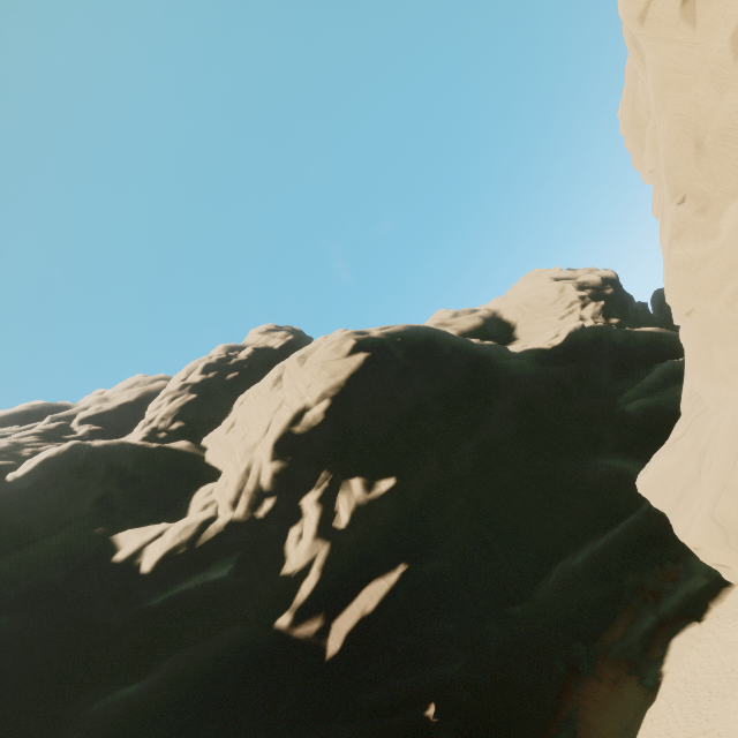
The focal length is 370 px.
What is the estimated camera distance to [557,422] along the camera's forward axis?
4012cm

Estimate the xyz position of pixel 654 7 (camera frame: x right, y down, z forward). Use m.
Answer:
(7.34, -9.29, 9.48)

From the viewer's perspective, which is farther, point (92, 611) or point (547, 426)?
point (547, 426)

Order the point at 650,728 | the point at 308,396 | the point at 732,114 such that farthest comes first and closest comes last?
the point at 308,396 > the point at 650,728 > the point at 732,114

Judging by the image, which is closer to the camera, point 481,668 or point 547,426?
point 481,668

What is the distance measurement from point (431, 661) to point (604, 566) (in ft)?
53.4

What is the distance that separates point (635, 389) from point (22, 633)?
58490 mm

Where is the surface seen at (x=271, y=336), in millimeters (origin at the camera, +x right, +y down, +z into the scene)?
(-18055, -6090, 68375)

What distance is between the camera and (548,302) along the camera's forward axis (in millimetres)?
68438

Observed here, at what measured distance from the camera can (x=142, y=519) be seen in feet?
125

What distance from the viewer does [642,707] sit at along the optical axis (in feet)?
66.4

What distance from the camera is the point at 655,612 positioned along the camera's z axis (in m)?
24.5

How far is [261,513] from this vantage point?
102 feet

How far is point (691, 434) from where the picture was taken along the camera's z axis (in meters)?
13.3

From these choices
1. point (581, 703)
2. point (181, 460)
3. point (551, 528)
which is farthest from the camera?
point (181, 460)

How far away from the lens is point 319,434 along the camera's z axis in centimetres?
3341

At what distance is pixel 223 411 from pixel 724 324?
54399 millimetres

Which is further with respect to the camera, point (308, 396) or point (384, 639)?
point (308, 396)

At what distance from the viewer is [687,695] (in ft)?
60.2

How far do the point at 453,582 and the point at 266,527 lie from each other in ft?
51.8

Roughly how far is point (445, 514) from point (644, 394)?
27019mm

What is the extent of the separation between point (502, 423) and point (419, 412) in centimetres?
947

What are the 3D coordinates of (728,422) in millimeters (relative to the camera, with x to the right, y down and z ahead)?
(8989, 1342, 9234)
